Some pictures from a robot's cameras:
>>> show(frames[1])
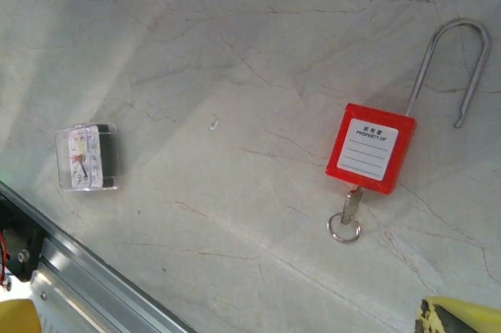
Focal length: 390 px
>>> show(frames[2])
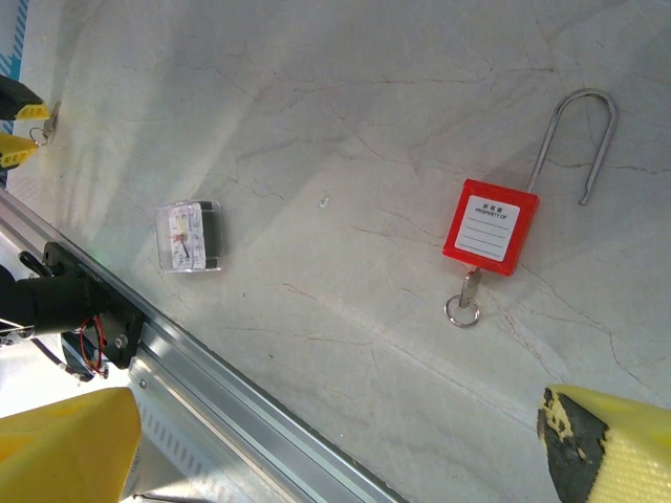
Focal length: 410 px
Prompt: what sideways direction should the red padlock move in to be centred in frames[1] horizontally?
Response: left

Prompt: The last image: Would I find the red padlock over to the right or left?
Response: right

